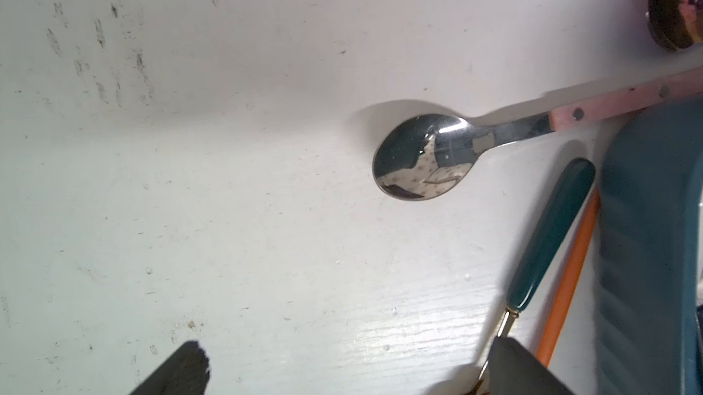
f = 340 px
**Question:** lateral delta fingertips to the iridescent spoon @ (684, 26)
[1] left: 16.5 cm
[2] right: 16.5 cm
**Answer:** 2

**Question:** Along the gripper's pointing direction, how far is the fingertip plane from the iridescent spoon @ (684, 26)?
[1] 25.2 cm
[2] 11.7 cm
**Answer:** 2

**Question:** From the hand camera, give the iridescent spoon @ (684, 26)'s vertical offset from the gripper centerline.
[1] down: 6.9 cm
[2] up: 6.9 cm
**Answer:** 2

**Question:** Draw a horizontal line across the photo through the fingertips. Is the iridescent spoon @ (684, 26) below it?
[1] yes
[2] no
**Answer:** 2

